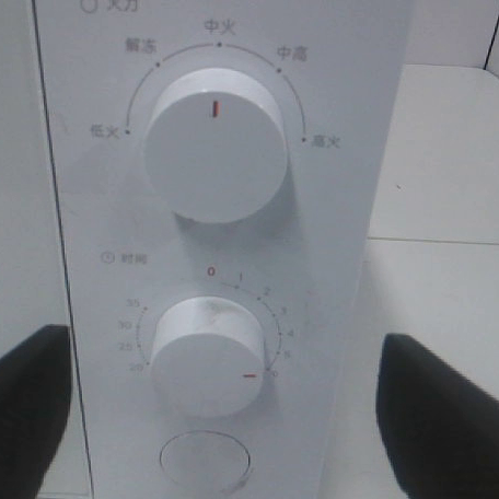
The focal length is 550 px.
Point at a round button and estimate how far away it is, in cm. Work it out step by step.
Position in the image: (206, 462)
Endpoints: (160, 455), (248, 468)
Size in pixels = sqrt((248 - 160)^2 + (468 - 455)^2) = 89 px
True size: about 3.5 cm
Distance from the camera = focal length * true size / size in pixels = 550 * 3.5 / 89 = 21.6 cm
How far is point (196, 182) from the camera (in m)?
0.139
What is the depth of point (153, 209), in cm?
16.0
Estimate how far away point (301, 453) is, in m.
0.213
